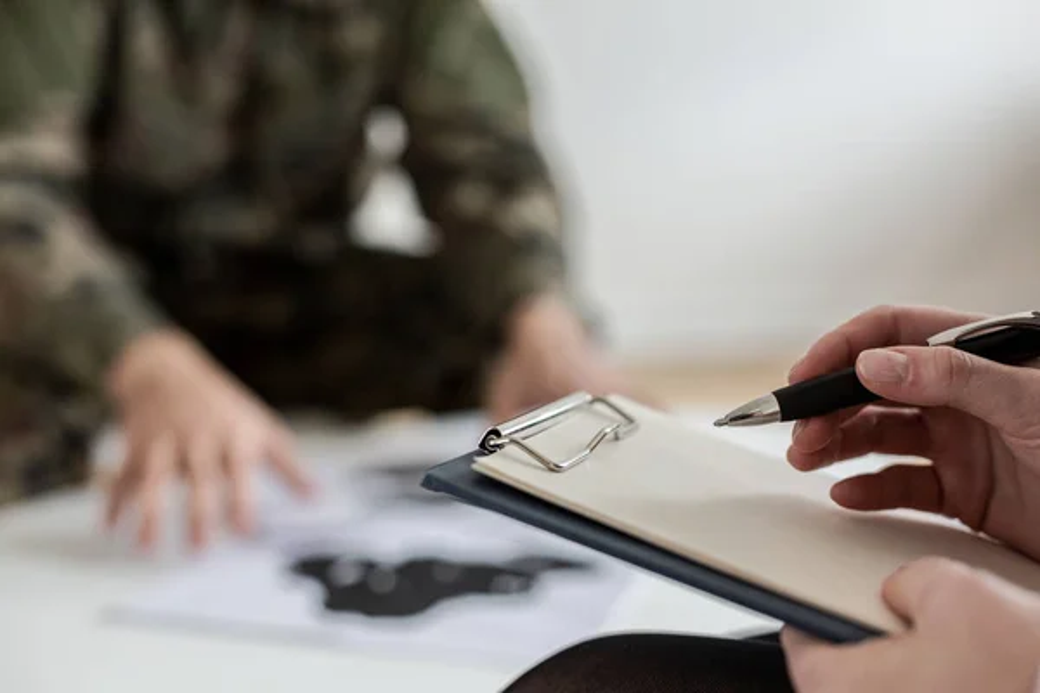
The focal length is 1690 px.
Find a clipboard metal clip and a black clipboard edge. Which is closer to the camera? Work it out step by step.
Clipboard metal clip: pixel (548, 420), depth ~ 72.0 cm
Black clipboard edge: pixel (635, 550), depth ~ 64.3 cm
Compare the depths: 64.3 < 72.0
Closer: black clipboard edge
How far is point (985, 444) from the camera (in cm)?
75.0
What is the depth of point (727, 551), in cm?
64.0
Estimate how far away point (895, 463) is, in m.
0.774
